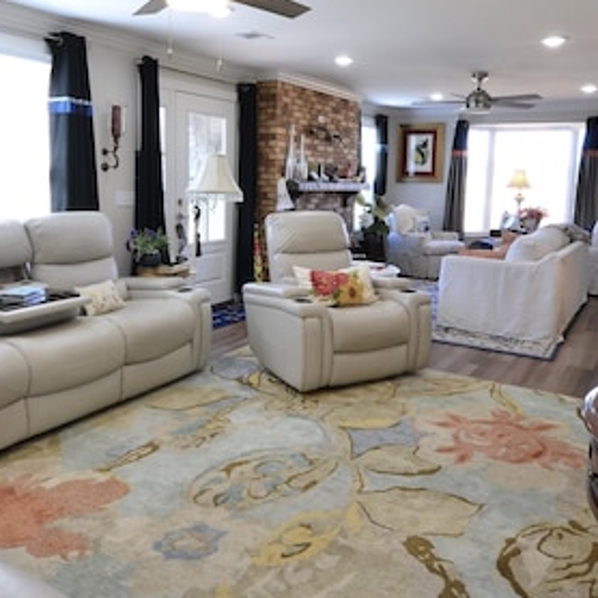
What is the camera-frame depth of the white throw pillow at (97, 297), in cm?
377.3
